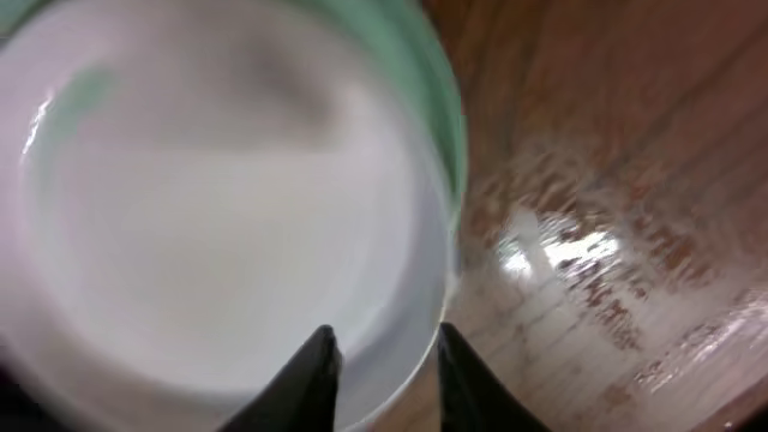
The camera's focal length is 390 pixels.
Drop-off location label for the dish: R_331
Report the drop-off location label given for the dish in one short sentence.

The drop-off location label for the dish is R_331.

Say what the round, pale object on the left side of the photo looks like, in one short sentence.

It looks like a white plate or shallow dish.

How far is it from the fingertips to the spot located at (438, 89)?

~0.102m

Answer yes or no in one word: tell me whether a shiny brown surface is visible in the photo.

Yes

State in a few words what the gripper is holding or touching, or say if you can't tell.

Possibly the white dish's rim; contact is unclear.

